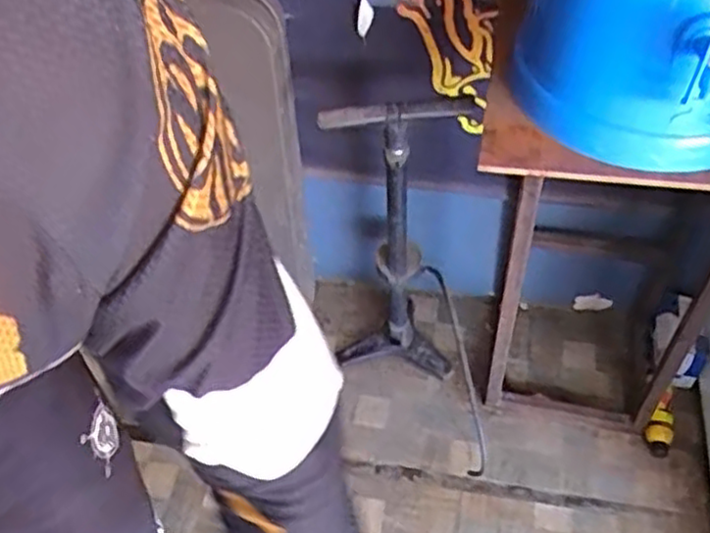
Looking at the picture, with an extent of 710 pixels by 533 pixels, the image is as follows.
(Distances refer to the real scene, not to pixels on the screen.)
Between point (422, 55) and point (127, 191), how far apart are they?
3.066 feet

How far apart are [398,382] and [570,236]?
444mm

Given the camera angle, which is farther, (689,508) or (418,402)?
(418,402)

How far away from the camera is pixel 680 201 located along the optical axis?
3.882ft

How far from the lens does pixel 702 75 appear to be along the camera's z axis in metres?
0.63

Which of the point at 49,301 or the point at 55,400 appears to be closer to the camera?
the point at 49,301

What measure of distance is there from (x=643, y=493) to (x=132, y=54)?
1.29 meters

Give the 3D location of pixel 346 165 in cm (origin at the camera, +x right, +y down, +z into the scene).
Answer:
(-1.5, -18.4, 132.0)

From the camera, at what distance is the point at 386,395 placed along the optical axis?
145.2cm

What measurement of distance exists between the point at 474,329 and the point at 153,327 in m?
1.27

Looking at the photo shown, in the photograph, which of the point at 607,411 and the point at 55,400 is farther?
the point at 607,411

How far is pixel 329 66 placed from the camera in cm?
115.2

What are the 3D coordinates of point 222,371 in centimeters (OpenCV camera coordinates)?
(-6.1, 4.8, 33.1)

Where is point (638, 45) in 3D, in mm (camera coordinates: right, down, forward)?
(284, -221, 727)

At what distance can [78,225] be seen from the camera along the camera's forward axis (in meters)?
0.24

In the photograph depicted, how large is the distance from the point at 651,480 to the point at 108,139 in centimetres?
130.2

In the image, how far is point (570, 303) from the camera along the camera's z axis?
152.5 centimetres

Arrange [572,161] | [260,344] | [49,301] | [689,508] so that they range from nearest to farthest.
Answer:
[49,301]
[260,344]
[572,161]
[689,508]

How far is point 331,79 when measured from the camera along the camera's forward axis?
1.16m

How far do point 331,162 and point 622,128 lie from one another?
2.221 ft

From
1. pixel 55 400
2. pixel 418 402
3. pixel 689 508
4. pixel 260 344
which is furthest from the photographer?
pixel 418 402

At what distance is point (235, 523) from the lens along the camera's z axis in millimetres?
421

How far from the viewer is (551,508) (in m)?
1.29
